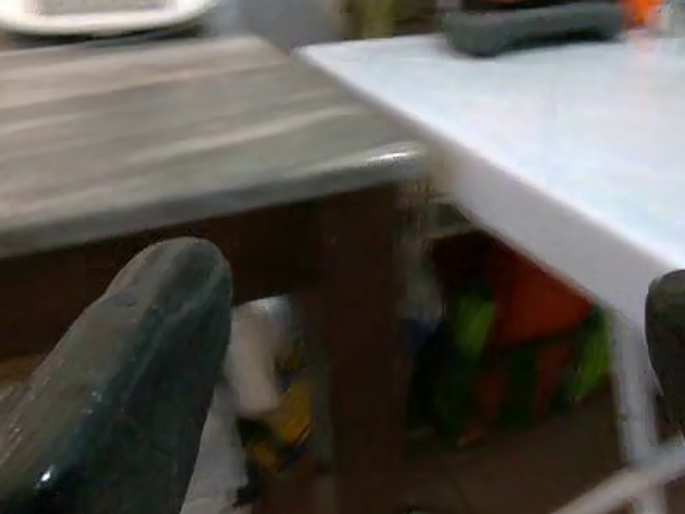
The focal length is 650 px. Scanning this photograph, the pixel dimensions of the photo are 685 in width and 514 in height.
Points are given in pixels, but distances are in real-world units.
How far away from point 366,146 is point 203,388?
0.304m

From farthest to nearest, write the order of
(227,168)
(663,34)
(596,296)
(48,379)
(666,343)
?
1. (663,34)
2. (227,168)
3. (596,296)
4. (666,343)
5. (48,379)

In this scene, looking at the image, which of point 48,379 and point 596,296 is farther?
point 596,296

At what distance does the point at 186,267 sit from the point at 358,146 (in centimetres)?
30.0

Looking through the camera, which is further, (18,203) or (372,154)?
(372,154)

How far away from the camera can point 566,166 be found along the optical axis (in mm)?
354

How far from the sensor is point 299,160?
362mm

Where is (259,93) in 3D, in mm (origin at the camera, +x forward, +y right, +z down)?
(483, -61, -122)

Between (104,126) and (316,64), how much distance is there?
0.802 feet

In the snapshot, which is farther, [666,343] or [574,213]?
[574,213]

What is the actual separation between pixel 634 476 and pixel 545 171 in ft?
1.225

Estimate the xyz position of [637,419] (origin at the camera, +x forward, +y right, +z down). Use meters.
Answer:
(0.565, 0.270, 0.148)

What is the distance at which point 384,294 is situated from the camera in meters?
0.430

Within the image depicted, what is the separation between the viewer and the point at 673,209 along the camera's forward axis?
300 millimetres

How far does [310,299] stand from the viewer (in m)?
0.431

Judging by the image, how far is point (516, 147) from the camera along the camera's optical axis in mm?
382

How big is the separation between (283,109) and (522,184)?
186mm

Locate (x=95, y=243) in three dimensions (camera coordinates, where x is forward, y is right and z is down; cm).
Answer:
(32.4, -12.0, -0.7)

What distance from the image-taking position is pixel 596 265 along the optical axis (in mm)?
299

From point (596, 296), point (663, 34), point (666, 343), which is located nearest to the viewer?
point (666, 343)

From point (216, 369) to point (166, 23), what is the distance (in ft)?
2.056

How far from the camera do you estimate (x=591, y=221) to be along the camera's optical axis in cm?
30.0

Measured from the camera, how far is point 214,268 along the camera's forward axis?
94 mm
